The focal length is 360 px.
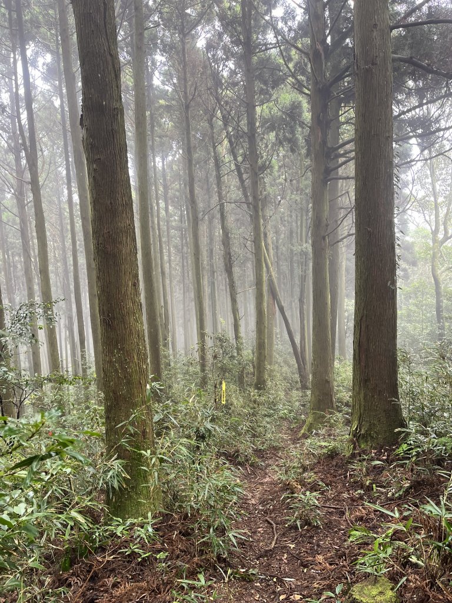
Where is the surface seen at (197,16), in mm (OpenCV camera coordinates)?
(-870, -8695, 10914)

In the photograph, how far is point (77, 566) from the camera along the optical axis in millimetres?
2494

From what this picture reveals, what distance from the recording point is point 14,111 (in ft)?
50.8

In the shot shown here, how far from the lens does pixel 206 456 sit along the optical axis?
3564mm

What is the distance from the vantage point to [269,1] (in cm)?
961

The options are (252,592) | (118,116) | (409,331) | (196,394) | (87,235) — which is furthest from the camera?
(409,331)

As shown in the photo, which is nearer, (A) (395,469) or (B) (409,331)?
(A) (395,469)

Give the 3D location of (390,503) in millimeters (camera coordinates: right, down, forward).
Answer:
(1418, 1738, 3086)

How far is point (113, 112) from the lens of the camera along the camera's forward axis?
3.02m

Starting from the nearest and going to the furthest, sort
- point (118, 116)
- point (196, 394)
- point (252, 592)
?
point (252, 592) < point (118, 116) < point (196, 394)

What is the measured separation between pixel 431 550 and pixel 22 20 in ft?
42.0

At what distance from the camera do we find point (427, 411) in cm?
396

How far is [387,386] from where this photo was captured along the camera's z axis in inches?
164

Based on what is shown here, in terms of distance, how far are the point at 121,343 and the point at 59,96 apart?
17619 millimetres

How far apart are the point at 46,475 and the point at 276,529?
7.15 ft

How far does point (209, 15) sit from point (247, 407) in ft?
39.4

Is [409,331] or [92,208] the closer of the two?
[92,208]

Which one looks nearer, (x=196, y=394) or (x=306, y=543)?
(x=306, y=543)

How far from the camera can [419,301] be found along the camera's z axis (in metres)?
23.2

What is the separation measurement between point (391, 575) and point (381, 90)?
15.7ft

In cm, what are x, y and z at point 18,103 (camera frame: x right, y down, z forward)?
(-657, -625, 1133)

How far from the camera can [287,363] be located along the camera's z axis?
62.1 feet

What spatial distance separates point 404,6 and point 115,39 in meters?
7.97
